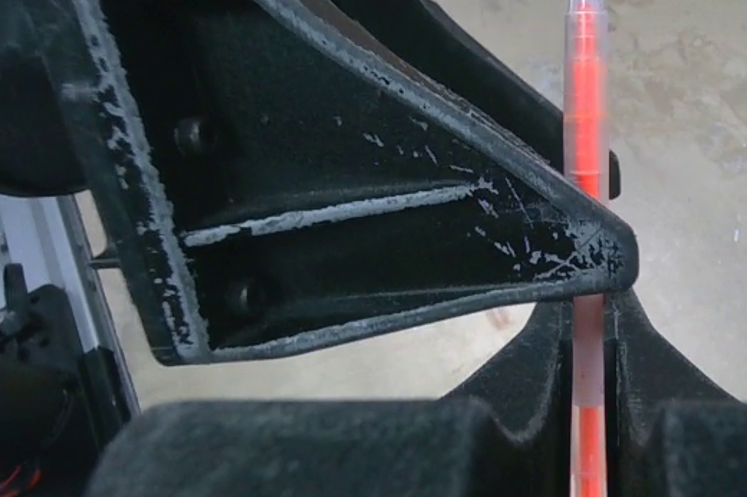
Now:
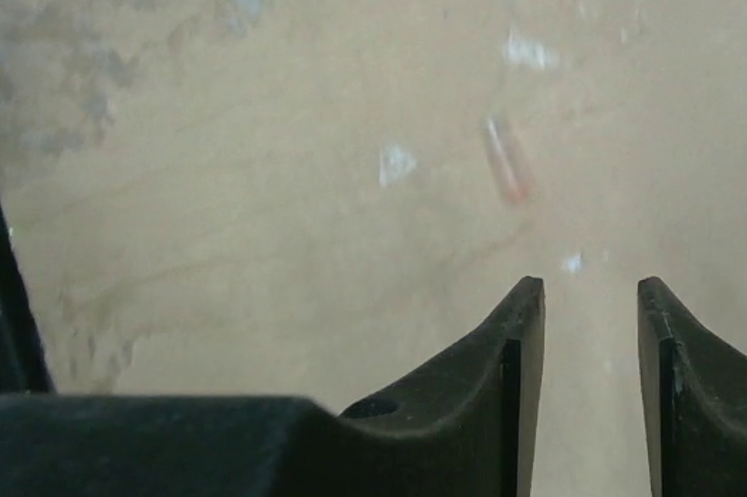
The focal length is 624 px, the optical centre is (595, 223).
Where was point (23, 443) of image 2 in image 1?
on the gripper
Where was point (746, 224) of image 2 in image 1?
hidden
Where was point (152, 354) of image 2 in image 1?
hidden
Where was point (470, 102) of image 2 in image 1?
hidden
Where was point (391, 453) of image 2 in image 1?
on the gripper
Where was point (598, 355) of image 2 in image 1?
hidden
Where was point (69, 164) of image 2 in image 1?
hidden
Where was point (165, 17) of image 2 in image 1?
hidden
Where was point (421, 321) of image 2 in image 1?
hidden
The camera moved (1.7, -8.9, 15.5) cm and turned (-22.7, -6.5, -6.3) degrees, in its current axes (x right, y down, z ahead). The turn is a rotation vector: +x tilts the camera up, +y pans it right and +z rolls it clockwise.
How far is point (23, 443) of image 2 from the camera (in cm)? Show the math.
Match in image 1: it moves with the camera, so can't triangulate
Depth ≈ 3.3 cm
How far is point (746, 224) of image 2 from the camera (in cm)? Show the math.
Match in image 1: hidden, so can't triangulate
Depth ≈ 22.4 cm
